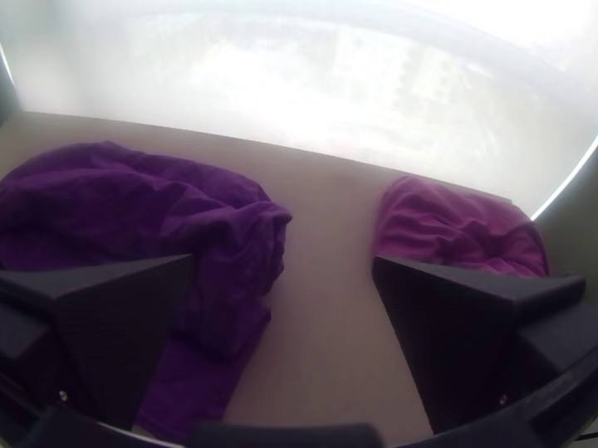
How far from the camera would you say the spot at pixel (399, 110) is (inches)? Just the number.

21.4

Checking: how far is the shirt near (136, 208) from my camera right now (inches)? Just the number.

9.7

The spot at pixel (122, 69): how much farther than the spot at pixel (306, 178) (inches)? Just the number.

6.7

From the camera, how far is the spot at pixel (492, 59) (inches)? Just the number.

15.4

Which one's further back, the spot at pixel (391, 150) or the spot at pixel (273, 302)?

spot at pixel (391, 150)

